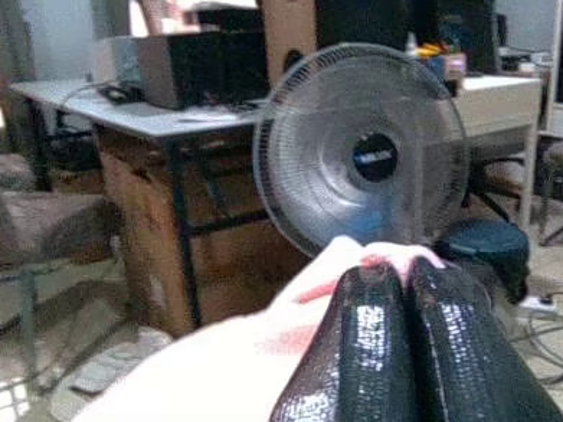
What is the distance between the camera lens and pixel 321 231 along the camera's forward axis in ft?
3.492

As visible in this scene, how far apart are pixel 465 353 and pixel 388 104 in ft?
3.501

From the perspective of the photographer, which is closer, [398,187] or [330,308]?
[330,308]

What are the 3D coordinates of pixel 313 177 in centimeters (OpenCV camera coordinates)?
(6.0, -5.9, 106.5)

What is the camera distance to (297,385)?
0.068 metres

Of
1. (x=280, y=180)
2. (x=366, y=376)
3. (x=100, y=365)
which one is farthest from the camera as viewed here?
(x=100, y=365)

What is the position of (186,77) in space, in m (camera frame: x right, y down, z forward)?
(-0.198, -0.285, 1.294)

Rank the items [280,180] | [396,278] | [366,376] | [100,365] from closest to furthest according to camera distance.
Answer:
1. [366,376]
2. [396,278]
3. [280,180]
4. [100,365]

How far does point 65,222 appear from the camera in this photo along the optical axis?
147.5cm

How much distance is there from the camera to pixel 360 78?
1.088 m

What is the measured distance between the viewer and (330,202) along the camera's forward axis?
1.067m

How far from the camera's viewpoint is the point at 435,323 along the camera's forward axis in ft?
0.242

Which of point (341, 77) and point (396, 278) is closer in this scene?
point (396, 278)

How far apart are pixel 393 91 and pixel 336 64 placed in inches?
4.85

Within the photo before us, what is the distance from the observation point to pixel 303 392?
0.066 metres

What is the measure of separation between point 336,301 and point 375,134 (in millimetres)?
1008

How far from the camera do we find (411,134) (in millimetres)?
1099

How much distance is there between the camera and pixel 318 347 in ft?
0.241

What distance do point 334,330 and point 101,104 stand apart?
4.936ft

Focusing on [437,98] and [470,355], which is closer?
[470,355]

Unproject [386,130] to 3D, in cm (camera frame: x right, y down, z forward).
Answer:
(19.6, -14.9, 107.8)

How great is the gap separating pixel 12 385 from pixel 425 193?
3.488 ft

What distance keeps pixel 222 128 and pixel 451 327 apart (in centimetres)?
106.1
